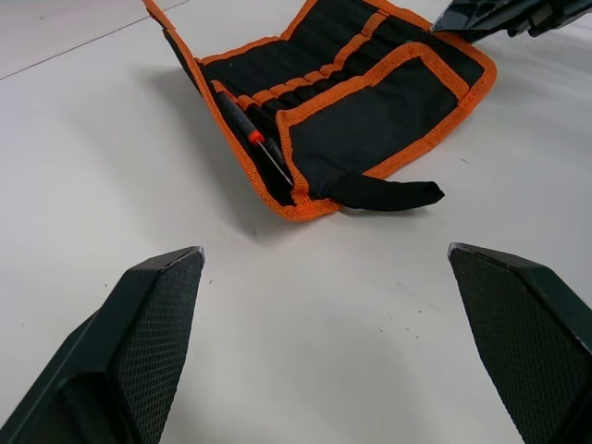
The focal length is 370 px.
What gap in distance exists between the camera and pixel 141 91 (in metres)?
0.27

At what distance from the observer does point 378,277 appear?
17.5cm

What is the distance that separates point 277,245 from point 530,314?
13.0cm

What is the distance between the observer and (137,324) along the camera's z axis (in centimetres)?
6.2

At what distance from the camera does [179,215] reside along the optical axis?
0.644 ft

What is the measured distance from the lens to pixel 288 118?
21.7 centimetres

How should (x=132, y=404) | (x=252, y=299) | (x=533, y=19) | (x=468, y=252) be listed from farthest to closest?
(x=533, y=19)
(x=252, y=299)
(x=468, y=252)
(x=132, y=404)

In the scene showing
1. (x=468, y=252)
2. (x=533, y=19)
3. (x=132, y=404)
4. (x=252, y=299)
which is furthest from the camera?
(x=533, y=19)

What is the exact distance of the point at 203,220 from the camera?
0.20 meters

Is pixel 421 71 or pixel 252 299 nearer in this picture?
pixel 252 299

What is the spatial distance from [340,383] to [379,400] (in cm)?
1.6

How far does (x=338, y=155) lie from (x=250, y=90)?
8.3 cm

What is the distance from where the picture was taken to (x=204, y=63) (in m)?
0.27

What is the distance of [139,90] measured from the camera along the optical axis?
0.882 feet

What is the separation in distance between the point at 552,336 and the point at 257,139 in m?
0.16

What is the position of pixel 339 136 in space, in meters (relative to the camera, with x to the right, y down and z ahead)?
(0.026, -0.050, 0.217)

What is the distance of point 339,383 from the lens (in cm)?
14.0

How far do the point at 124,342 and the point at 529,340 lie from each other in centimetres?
7.4

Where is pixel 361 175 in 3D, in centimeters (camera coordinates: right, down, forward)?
(3.5, -2.5, 19.7)

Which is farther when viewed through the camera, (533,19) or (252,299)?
(533,19)

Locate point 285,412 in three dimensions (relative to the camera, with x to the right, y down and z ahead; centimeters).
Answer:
(-0.4, 7.1, 13.5)

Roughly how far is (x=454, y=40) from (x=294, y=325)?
208 millimetres

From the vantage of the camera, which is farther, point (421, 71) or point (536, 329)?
point (421, 71)
